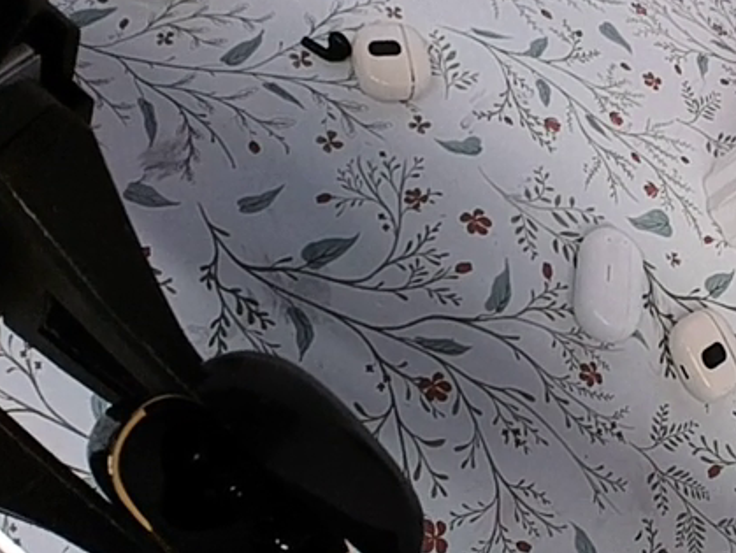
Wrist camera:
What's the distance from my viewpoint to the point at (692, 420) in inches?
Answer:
About 12.0 in from the camera.
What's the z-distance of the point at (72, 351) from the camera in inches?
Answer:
About 4.8 in.
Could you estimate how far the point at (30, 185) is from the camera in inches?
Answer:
I'd estimate 3.4 in.
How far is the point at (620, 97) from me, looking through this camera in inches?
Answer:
It's roughly 15.0 in from the lens.
